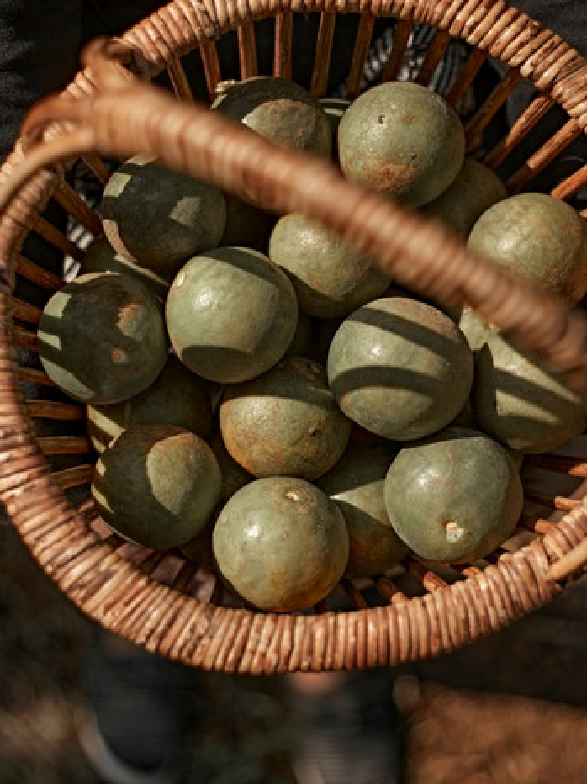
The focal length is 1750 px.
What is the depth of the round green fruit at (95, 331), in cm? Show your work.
Opposite edges: (105, 271), (104, 406)
Actual size ≈ 6.3 cm
Size in the image = √((105 - 104)² + (406 - 271)²) = 135 px
Depth = focal length · actual size / size in the image = 1750 · 6.3 / 135 = 81.7 cm
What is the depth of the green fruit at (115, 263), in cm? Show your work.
Opposite edges: (85, 255), (169, 283)
Actual size ≈ 4.4 cm
Size in the image = √((169 - 85)² + (283 - 255)²) = 89 px
Depth = focal length · actual size / size in the image = 1750 · 4.4 / 89 = 86.5 cm
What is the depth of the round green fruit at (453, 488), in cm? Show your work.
Opposite edges: (383, 496), (522, 496)
Actual size ≈ 6.5 cm
Size in the image = 522 - 383 = 139 px
Depth = focal length · actual size / size in the image = 1750 · 6.5 / 139 = 81.8 cm
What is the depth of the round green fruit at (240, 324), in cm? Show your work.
Opposite edges: (231, 247), (231, 384)
Actual size ≈ 6.4 cm
Size in the image = 384 - 247 = 137 px
Depth = focal length · actual size / size in the image = 1750 · 6.4 / 137 = 81.8 cm
